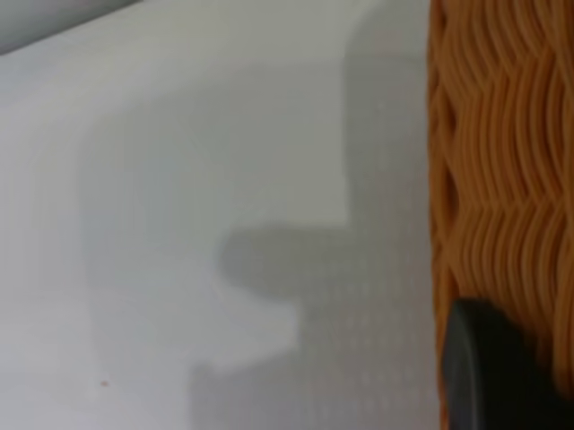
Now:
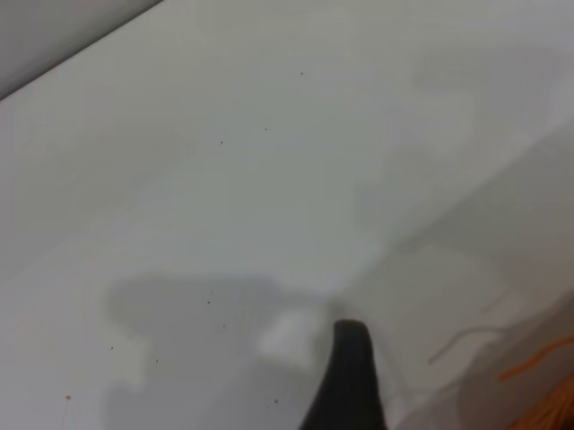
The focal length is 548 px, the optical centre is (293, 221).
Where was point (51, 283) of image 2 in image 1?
[104, 254]
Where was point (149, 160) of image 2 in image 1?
[258, 134]
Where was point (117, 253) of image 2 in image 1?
[188, 238]
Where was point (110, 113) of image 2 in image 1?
[229, 65]
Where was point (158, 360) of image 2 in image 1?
[198, 391]
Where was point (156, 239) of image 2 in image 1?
[239, 234]
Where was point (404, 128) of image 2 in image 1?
out of view
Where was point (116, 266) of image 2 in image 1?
[182, 255]
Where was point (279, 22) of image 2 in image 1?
out of view
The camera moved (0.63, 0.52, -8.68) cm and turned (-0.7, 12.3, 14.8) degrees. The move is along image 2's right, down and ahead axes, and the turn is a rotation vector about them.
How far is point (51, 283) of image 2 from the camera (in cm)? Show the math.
In image 1: (104, 254)
Lens distortion: small
Without the rotation = (104, 254) rotated by (0.7, -12.3, -14.8) degrees = (-23, 319)
Shift in x = -23 - 51 = -74 px
Pixels from centre = -23 - 293 = -316 px
Depth = (focal length × move right - pixels from centre × move ahead) / shift = (548 × 0.63 - (-316) × (-8.68)) / (-74) = (345.24 - 2742.88) / (-74) = -2397.64 / (-74) = 32.4 cm
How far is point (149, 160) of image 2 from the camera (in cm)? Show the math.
In image 1: (258, 134)
Lens distortion: small
Without the rotation = (258, 134) rotated by (0.7, -12.3, -14.8) degrees = (114, 151)
Shift in x = 114 - 149 = -35 px
Pixels from centre = 114 - 293 = -179 px
Depth = (focal length × move right - pixels from centre × move ahead) / shift = (548 × 0.63 - (-179) × (-8.68)) / (-35) = (345.24 - 1553.72) / (-35) = -1208.48 / (-35) = 34.5 cm
